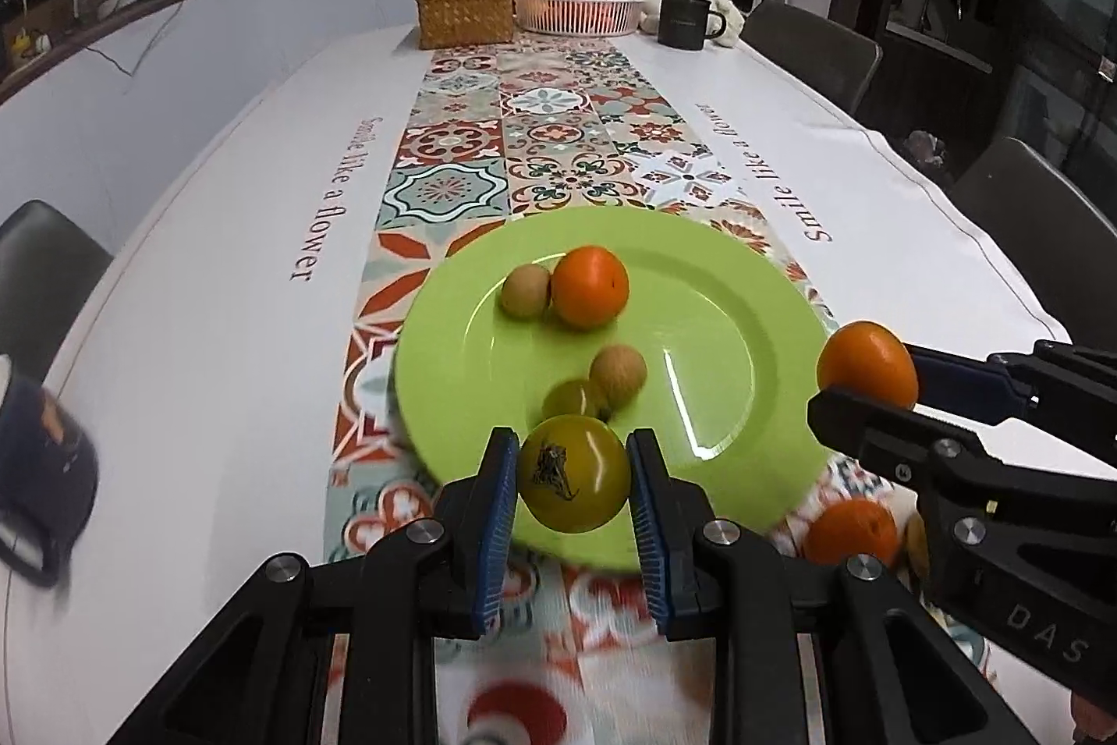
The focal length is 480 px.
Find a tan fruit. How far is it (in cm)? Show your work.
Position in the image: (618, 370)
Edge pixels: (597, 353), (638, 394)
Span in pixels = sqrt((638 - 597)^2 + (394 - 353)^2) = 58 px
Real span: about 2.6 cm
Distance = focal length * real span / span in pixels = 480 * 2.6 / 58 = 21.5 cm
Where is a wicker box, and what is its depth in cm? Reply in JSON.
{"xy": [466, 13], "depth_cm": 65.0}
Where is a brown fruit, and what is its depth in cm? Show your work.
Position in the image: (526, 290)
Edge pixels: (522, 320), (525, 264)
Span in pixels = sqrt((525 - 522)^2 + (320 - 264)^2) = 56 px
Real span: about 2.9 cm
Distance = focal length * real span / span in pixels = 480 * 2.9 / 56 = 24.9 cm
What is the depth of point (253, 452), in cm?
19.4
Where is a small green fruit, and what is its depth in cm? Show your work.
Position in the image: (573, 399)
Edge pixels: (545, 397), (608, 399)
Span in pixels = sqrt((608 - 545)^2 + (399 - 397)^2) = 63 px
Real span: about 2.6 cm
Distance = focal length * real span / span in pixels = 480 * 2.6 / 63 = 19.8 cm
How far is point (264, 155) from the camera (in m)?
0.42
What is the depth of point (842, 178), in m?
0.42
